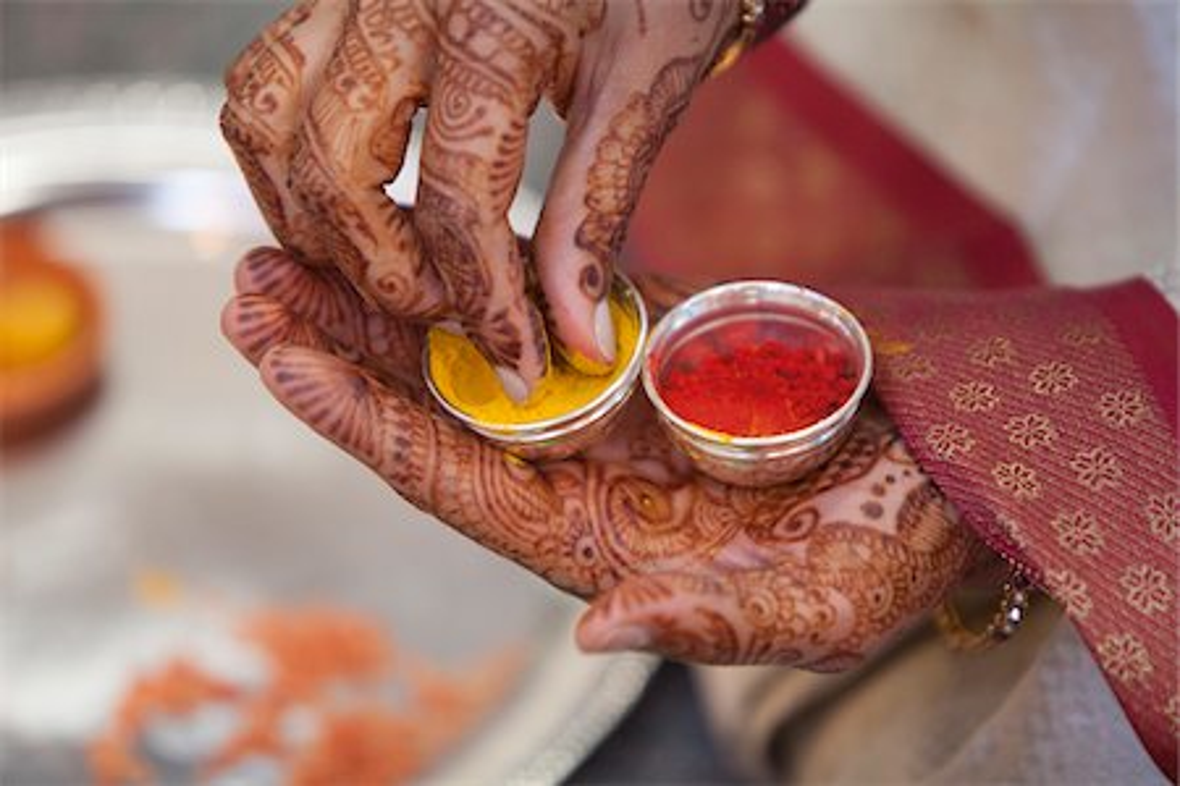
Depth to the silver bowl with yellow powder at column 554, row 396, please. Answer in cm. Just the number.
64.4
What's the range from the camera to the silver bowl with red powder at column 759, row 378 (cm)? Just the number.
65.5
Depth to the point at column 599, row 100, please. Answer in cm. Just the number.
63.6
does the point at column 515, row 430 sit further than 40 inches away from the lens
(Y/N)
N.
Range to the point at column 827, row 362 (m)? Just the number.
0.656
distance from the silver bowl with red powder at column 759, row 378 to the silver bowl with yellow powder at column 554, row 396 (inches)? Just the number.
2.0
